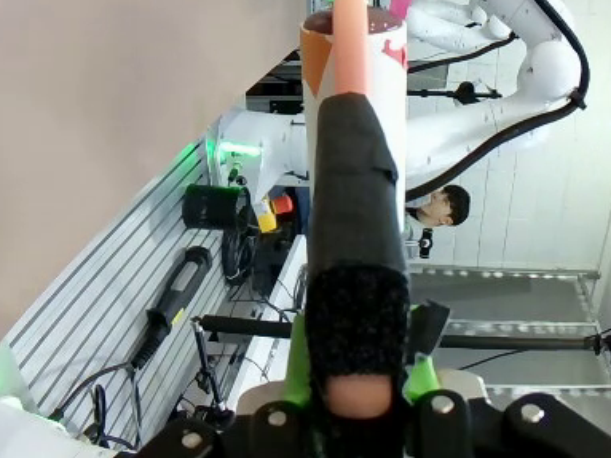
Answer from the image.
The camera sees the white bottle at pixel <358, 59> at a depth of 17.9 cm.
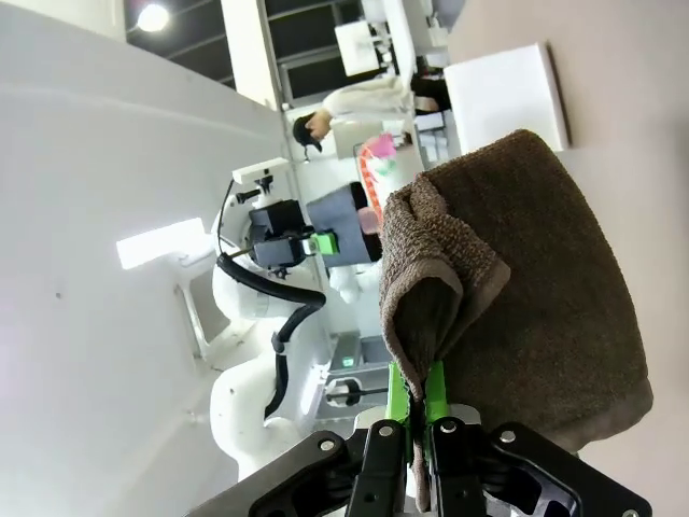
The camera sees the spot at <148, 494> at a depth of 178.8 cm.
